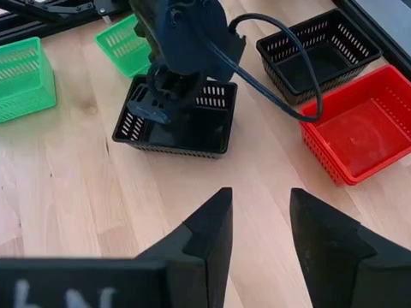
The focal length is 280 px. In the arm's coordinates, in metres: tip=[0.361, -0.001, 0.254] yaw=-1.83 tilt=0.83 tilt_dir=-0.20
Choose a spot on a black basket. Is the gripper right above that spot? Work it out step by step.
Black basket: pixel (204, 129)
Where the gripper would land: (255, 264)
Error right in the image ≈ -0.071 m
Error up in the image ≈ 0.194 m
Image right, in the arm's axes = (cos(yaw), sin(yaw)) = (cos(-1.83), sin(-1.83)) = (-0.256, -0.967)
Image up, in the arm's axes = (-sin(yaw), cos(yaw)) = (0.967, -0.256)
Move = error right × image right + error up × image up = -0.071 × (-0.256, -0.967) + 0.194 × (0.967, -0.256) = (0.206, 0.019) m
Target = tip + move = (0.361, -0.001) + (0.206, 0.019) = (0.567, 0.018) m
Length of the move = √(0.206² + 0.019²) = 0.207 m
Lined up (within 0.02 m)? 0.207 ≥ 0.02, so no
